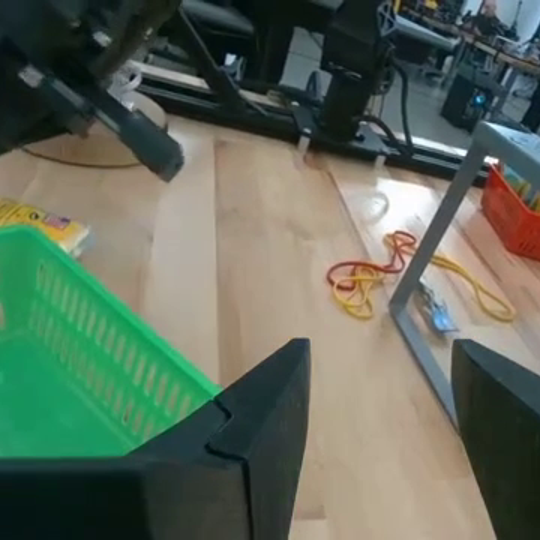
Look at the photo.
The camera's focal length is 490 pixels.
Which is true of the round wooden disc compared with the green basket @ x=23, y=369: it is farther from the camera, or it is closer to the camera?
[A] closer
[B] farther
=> B
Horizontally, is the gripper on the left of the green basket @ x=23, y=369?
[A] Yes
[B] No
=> B
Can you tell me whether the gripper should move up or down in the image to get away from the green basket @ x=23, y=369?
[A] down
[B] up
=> B
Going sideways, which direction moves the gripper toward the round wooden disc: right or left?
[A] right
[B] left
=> B
